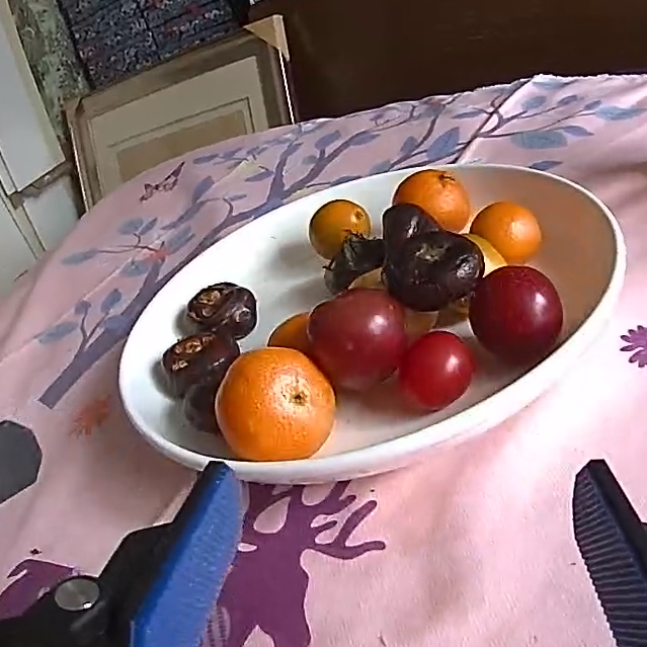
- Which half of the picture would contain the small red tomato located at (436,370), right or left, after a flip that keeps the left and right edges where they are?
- right
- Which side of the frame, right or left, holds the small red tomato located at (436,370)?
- right
